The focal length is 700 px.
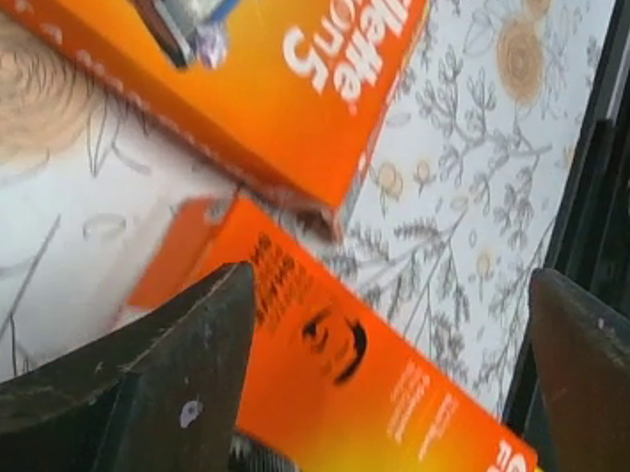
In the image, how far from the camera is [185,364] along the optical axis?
0.107m

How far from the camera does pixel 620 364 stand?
3.46 inches

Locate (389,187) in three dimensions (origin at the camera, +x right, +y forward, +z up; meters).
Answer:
(0.027, 0.248, 0.018)

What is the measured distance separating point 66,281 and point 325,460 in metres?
0.084

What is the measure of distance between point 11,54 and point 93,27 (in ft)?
0.082

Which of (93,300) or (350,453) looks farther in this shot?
(350,453)

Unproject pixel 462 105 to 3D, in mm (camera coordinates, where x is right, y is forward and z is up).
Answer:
(60, 277, 53)

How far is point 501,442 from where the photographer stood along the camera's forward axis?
256mm

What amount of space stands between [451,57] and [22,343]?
0.610ft

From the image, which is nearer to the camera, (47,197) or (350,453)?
(47,197)

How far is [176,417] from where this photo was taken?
0.104m

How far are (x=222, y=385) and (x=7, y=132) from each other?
7.9 centimetres

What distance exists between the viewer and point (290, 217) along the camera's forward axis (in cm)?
21.7

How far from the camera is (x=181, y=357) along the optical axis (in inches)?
4.13

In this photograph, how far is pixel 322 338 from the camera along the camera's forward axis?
0.195 meters

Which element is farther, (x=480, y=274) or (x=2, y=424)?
(x=480, y=274)

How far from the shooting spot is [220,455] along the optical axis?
0.423 ft

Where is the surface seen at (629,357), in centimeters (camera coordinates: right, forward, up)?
(4.2, 9.0, -1.6)

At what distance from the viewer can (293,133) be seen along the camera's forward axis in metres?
0.187

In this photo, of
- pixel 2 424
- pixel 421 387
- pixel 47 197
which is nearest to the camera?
pixel 2 424

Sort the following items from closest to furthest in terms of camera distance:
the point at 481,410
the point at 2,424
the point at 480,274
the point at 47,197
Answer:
the point at 2,424 → the point at 47,197 → the point at 481,410 → the point at 480,274

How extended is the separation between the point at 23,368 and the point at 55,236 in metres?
0.030

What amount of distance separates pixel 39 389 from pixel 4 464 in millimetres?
27
